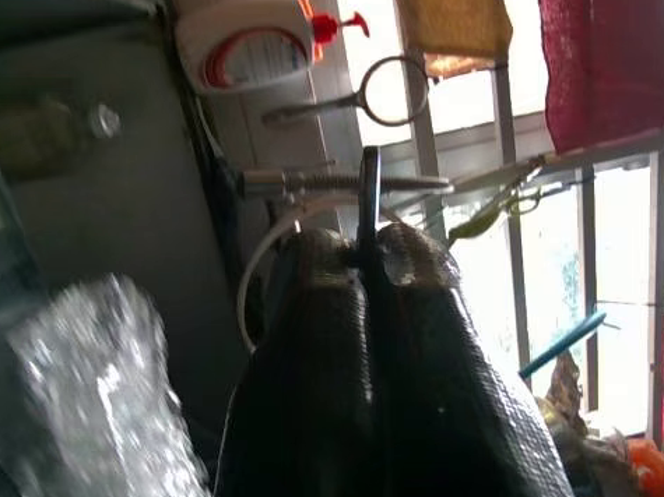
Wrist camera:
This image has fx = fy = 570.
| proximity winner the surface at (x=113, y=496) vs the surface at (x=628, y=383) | surface at (x=113, y=496) |
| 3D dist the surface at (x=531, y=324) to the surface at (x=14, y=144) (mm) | 672 |
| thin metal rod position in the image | (x=369, y=191) |
